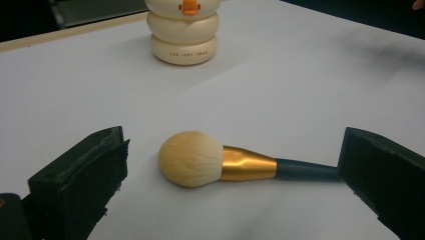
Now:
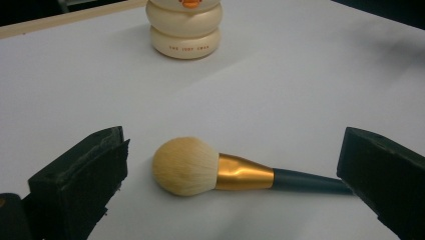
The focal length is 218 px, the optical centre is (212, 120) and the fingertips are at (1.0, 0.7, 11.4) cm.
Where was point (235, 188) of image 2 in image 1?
[240, 178]
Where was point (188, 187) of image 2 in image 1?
[195, 177]
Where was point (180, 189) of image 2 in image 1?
[187, 179]
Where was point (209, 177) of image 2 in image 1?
[215, 167]
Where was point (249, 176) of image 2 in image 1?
[252, 166]
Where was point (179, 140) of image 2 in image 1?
[184, 133]
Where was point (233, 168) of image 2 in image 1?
[236, 158]
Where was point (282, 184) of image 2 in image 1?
[285, 174]
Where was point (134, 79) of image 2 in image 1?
[136, 83]
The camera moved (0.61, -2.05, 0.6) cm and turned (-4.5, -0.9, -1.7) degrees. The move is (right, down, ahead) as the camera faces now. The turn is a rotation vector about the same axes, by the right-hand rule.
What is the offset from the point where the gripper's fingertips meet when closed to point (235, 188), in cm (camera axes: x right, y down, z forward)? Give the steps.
In image 1: (240, 178)
Lens distortion: small
Corrected for the turn = (240, 178) rotated by (4.5, 0.9, 1.7) degrees = (242, 161)
Disparity in y = 161 - 188 = -27 px
Pixels from centre = 161 - 120 = 41 px
Depth = (focal length * move down - pixels from centre * move ahead) / disparity = (218 * (-2.05) - 41 * 0.6) / (-27) = (-446.9 - 24.6) / (-27) = -471.5 / (-27) = 17.5 cm
Right of the camera = (x - centre x) * depth / focal length = (235 - 212) * 17.5 / 218 = 1.8 cm
Down from the camera = (y - centre y) * depth / focal length = (188 - 120) * 17.5 / 218 = 5.5 cm
From the fingertips = (right, down, depth) - fingertips = (1.8, 5.5, 17.5) - (1.0, 0.7, 11.4) = (0.8, 4.8, 6.1) cm
Would closing now pinch that exact spot? no
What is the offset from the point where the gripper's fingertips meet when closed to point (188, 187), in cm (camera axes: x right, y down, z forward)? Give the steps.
In image 1: (195, 177)
Lens distortion: small
Corrected for the turn = (195, 177) rotated by (4.5, 0.9, 1.7) degrees = (197, 159)
Disparity in y = 159 - 187 = -28 px
Pixels from centre = 159 - 120 = 39 px
Depth = (focal length * move down - pixels from centre * move ahead) / disparity = (218 * (-2.05) - 39 * 0.6) / (-28) = (-446.9 - 23.4) / (-28) = -470.3 / (-28) = 16.8 cm
Right of the camera = (x - centre x) * depth / focal length = (188 - 212) * 16.8 / 218 = -1.8 cm
Down from the camera = (y - centre y) * depth / focal length = (187 - 120) * 16.8 / 218 = 5.2 cm
From the fingertips = (right, down, depth) - fingertips = (-1.8, 5.2, 16.8) - (1.0, 0.7, 11.4) = (-2.8, 4.5, 5.4) cm
Would closing now pinch that exact spot? no
